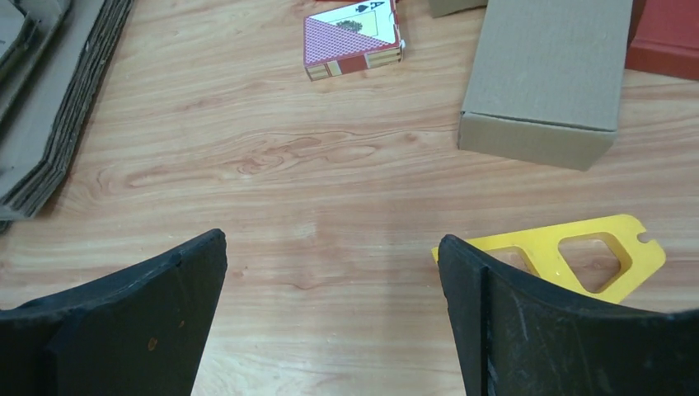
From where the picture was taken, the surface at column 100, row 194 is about 36.3 cm away.
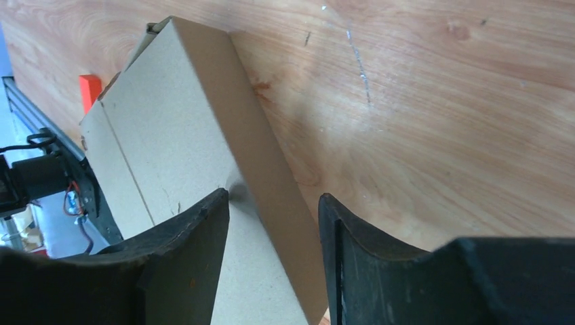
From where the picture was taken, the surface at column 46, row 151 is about 48.4 cm away.
